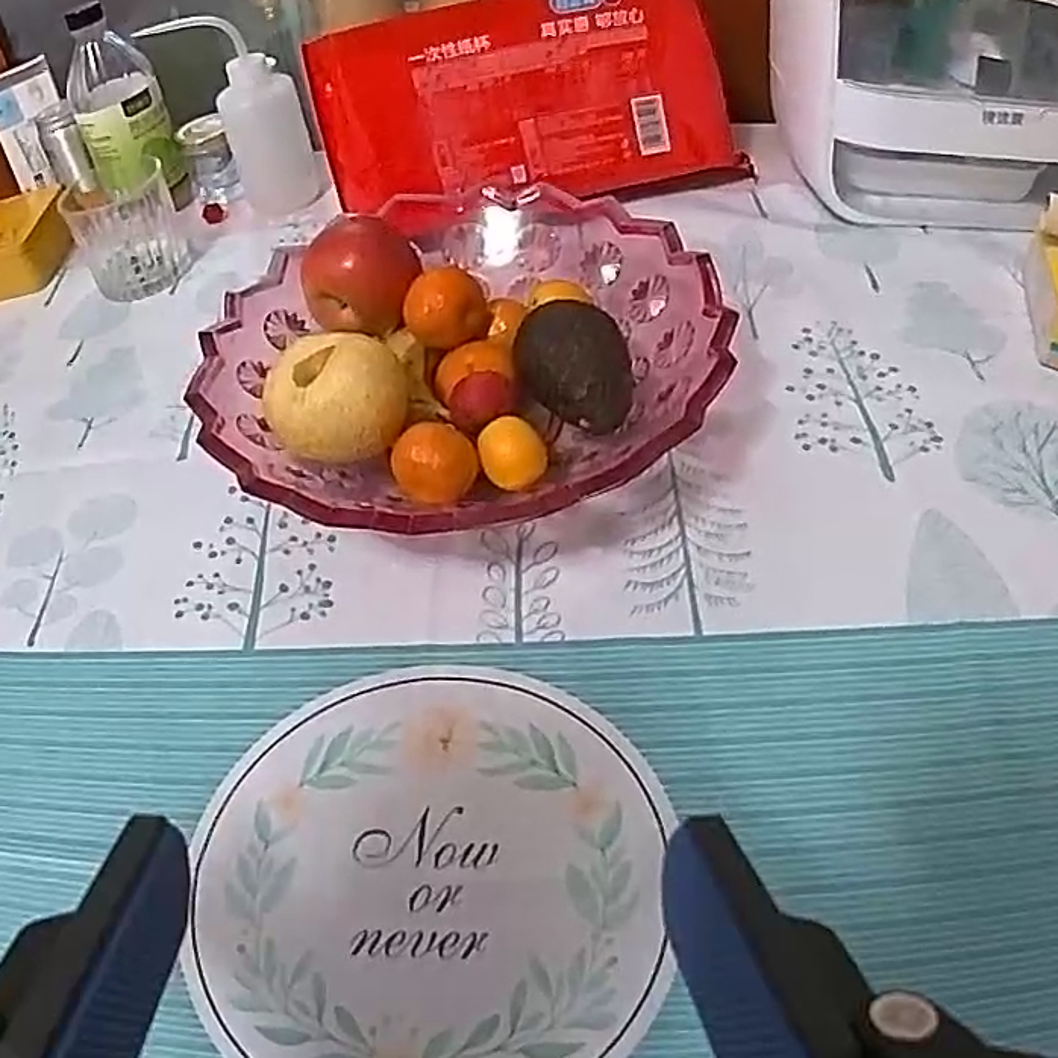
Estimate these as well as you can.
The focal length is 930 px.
Someone meant to say 'the left one' of the dark avocado and the red apple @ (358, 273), as the camera sees them, but said 'the right one' by mistake. Which did they intend, the red apple or the dark avocado?

the red apple

Splitting the image down the middle and listing items per half, on which half's list, left or right, does the red apple appear?

left

